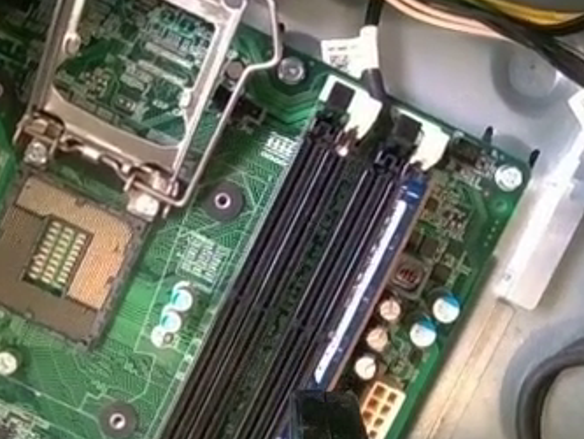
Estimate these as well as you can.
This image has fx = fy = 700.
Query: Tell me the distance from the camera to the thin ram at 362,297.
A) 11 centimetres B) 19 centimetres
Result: B) 19 centimetres
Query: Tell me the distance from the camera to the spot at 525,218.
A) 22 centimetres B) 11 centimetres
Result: A) 22 centimetres
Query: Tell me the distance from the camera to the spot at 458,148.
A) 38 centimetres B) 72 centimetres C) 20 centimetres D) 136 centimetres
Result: C) 20 centimetres
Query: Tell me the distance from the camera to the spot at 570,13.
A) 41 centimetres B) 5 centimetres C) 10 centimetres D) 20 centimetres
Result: D) 20 centimetres
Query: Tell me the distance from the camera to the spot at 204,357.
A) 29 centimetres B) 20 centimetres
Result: B) 20 centimetres
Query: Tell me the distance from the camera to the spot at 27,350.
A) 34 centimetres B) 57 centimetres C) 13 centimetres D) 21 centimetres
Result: D) 21 centimetres
